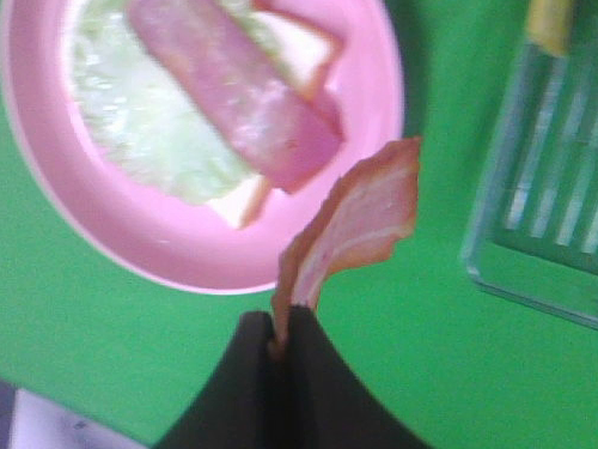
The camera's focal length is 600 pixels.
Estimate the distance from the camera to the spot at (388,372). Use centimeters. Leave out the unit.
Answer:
33
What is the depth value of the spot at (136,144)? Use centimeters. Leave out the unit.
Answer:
30
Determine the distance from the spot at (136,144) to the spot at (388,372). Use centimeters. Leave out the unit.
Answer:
18
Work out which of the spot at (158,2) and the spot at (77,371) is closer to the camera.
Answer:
spot at (158,2)
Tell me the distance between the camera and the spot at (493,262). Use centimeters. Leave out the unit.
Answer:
30
